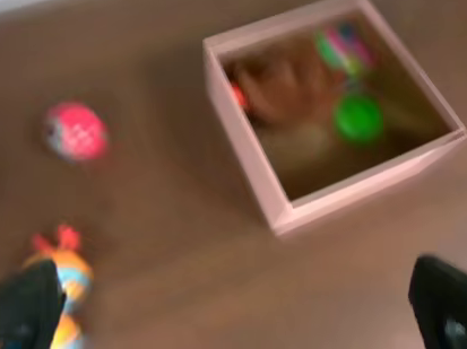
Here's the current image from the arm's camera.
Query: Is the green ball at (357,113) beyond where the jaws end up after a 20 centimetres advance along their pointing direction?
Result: Yes.
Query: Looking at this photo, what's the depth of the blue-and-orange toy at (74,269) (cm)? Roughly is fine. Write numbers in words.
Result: Thirty-five centimetres.
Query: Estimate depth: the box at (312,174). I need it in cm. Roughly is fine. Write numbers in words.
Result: Forty-three centimetres.
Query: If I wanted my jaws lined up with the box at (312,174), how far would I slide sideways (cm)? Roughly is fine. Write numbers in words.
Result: Right by eight centimetres.
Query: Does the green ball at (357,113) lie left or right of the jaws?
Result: Right.
